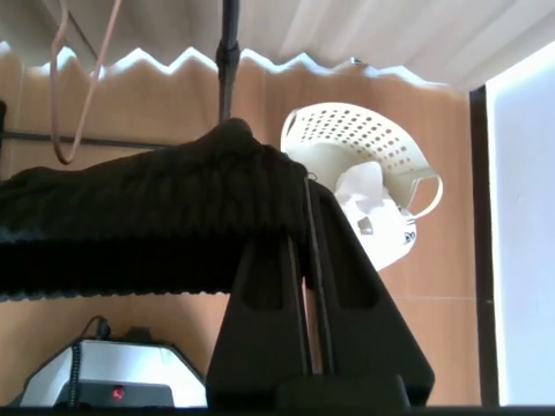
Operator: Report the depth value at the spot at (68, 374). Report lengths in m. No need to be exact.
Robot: ~0.92 meters
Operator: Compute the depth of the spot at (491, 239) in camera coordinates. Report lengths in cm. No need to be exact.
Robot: ~138 centimeters
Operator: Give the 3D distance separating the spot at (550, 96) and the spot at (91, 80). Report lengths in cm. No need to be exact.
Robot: ~148 centimeters
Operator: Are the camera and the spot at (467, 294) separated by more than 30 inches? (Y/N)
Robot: Y
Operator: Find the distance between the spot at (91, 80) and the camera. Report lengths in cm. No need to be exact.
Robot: ~127 centimeters
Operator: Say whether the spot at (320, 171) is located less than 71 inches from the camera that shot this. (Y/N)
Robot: Y
